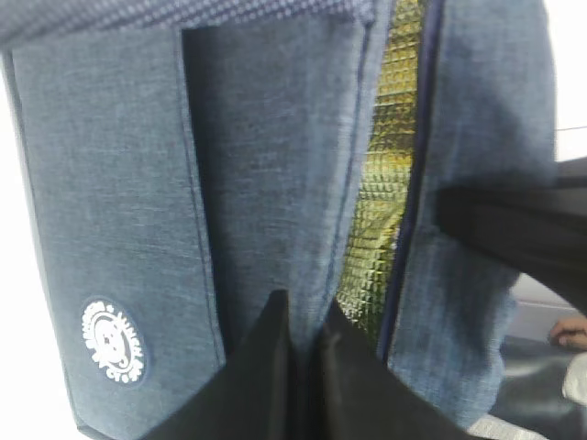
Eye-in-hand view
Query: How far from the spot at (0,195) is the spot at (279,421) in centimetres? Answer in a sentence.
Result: The spot at (279,421) and the spot at (0,195) sit about 18.0 cm from each other.
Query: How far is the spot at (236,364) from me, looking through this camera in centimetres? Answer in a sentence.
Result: From the viewpoint of this photo, the spot at (236,364) is 8.4 cm away.
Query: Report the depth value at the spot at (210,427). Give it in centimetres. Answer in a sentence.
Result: The range from the camera to the spot at (210,427) is 6.4 cm.
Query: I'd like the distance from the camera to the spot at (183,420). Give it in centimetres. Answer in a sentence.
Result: Along the camera's viewing axis, the spot at (183,420) is 6.6 cm out.
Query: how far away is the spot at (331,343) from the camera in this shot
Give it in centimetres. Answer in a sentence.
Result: The camera's distance to the spot at (331,343) comes out to 9.1 cm.
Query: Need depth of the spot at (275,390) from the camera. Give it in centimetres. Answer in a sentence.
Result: The depth at the spot at (275,390) is 7.5 cm.
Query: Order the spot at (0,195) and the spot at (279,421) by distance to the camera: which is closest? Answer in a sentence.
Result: Comparing the spot at (0,195) with the spot at (279,421), the nearer to the camera is the spot at (279,421).
